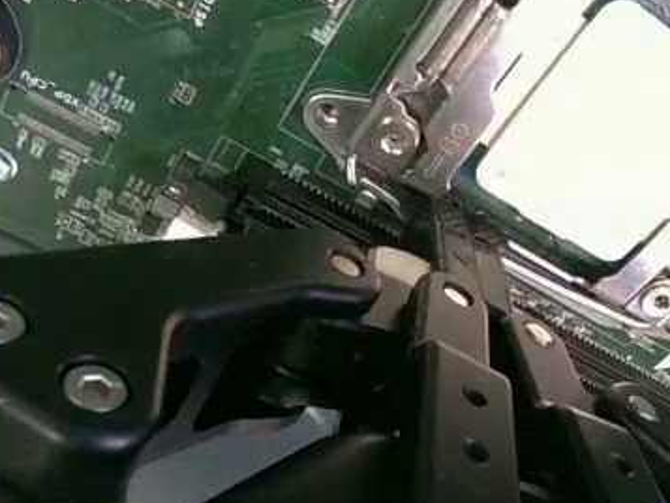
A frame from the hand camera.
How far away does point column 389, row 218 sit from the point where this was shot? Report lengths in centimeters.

The depth is 15.9 cm.

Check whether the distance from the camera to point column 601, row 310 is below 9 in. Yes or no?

yes

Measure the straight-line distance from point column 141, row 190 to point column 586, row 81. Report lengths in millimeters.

About 92 mm, straight-line.

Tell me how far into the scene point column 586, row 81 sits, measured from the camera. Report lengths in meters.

The depth is 0.131 m.

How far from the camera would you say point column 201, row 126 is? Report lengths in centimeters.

Its depth is about 15.2 cm.

